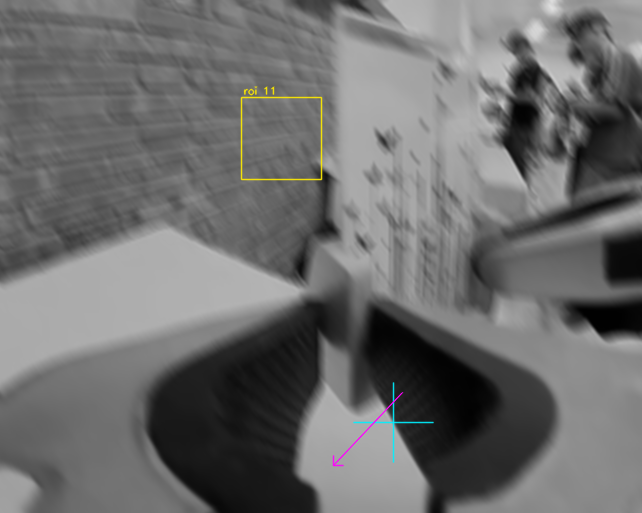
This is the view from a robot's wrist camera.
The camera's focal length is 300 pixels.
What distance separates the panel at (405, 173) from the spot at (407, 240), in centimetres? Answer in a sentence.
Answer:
My estimate is 2.8 centimetres.
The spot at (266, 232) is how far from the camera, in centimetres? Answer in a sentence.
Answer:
The depth is 102.0 centimetres.
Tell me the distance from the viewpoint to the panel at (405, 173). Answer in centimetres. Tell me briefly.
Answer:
11.2 centimetres.
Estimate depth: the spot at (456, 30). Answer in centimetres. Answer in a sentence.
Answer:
The spot at (456, 30) sits about 194.8 centimetres away.
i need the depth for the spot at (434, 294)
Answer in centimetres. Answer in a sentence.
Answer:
I'd say 13.5 centimetres.
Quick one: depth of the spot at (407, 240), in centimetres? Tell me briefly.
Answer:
Close to 12.2 centimetres.
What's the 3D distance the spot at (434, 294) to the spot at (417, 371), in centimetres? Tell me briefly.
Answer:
4.9 centimetres or so.
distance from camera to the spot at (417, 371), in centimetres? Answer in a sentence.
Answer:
Its depth is about 9.6 centimetres.
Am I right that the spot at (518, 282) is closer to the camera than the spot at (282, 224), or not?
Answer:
Yes.
